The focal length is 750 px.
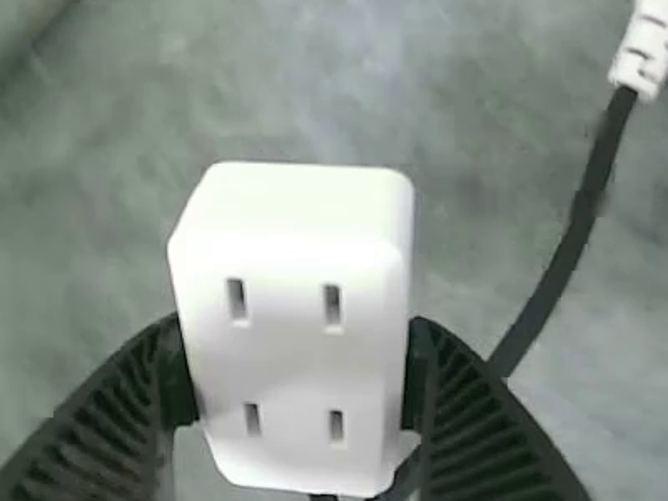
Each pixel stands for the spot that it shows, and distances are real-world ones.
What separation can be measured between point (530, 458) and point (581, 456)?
92 millimetres

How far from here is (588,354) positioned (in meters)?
0.17

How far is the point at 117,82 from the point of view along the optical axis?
176 mm

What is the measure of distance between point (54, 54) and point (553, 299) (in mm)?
128

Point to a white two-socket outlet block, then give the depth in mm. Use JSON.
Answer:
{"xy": [293, 242], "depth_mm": 105}

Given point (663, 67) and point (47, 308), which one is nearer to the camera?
point (663, 67)

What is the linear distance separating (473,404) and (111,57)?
0.393ft

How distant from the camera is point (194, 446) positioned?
0.19 meters

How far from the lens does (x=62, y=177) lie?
0.595 feet

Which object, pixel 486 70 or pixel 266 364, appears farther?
pixel 486 70

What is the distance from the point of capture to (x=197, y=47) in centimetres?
17.2

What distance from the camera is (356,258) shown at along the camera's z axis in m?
0.10

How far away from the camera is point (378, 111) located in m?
0.17

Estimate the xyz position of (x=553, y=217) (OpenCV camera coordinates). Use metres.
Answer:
(0.050, -0.007, 0.170)

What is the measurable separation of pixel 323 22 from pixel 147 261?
0.07 meters

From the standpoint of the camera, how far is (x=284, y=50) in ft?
0.56

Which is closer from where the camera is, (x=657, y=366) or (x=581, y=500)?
(x=581, y=500)

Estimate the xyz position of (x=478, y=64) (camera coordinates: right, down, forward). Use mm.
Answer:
(32, -42, 166)
